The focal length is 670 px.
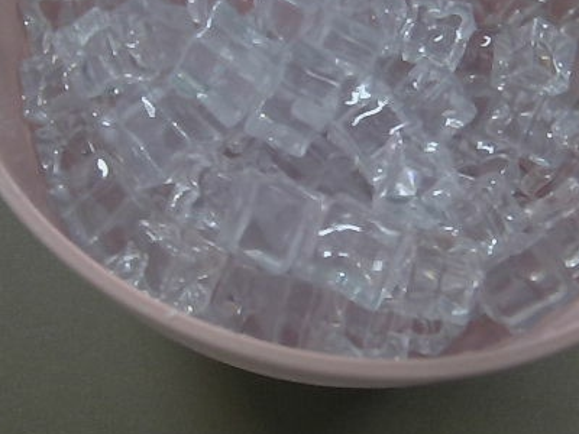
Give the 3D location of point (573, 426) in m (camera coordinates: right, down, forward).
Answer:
(0.094, 0.069, 0.221)

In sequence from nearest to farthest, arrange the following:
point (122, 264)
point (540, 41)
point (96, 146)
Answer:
point (122, 264) → point (96, 146) → point (540, 41)

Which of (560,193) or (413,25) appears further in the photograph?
(413,25)

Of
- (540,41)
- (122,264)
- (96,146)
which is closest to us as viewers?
(122,264)

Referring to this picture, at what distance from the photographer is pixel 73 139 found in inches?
7.09

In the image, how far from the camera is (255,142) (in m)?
0.195

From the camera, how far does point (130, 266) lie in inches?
6.26

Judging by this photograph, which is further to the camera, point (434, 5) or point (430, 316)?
point (434, 5)

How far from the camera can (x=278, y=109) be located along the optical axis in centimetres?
19.6

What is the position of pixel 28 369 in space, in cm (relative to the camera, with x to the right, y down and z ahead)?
(-8.2, 4.8, 21.4)

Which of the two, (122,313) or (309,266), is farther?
(122,313)

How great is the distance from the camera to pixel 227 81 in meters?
0.194

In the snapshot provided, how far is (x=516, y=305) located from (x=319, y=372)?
0.075m

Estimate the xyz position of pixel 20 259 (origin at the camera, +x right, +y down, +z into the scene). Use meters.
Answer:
(-0.091, 0.014, 0.231)

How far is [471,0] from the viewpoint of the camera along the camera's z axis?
0.229 meters

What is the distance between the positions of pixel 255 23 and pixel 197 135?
0.150 ft

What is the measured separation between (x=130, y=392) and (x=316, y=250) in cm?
8.3

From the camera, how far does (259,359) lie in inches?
5.04

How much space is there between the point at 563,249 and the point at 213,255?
9.6 cm

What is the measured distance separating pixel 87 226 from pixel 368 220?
72 millimetres

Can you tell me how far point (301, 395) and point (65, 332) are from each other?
79mm

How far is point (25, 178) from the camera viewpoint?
15.2 cm

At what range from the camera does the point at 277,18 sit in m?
0.211
